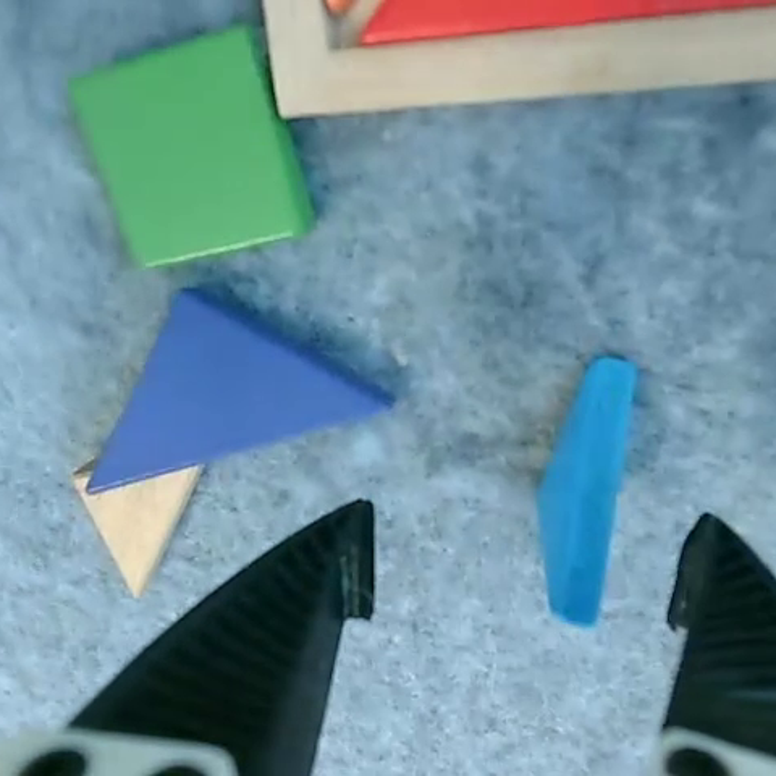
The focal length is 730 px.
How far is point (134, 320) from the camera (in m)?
0.154
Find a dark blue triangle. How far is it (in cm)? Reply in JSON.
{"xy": [228, 390], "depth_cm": 14.3}
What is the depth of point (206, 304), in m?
0.141
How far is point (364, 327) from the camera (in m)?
0.144
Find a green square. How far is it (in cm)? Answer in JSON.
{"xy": [189, 144], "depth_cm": 12.7}
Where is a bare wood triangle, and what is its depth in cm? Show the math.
Position in the image: (138, 518)
Edges: (76, 487), (171, 533)
Size in pixels = sqrt((171 - 76)^2 + (533 - 487)^2) = 106 px
True size: about 2.3 cm
Depth = focal length * true size / size in pixels = 730 * 2.3 / 106 = 15.8 cm
